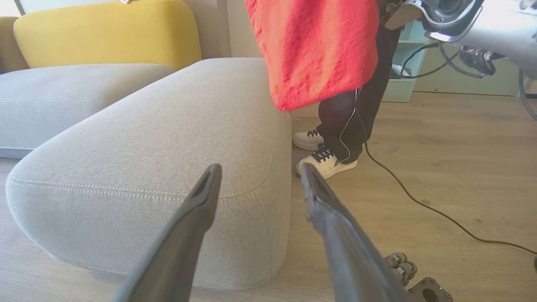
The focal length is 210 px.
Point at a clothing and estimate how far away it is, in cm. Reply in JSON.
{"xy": [316, 34], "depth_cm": 22.4}
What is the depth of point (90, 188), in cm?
33.5
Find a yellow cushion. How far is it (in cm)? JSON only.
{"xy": [142, 32], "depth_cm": 106.6}
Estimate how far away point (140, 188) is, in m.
0.33
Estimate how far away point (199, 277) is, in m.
0.39
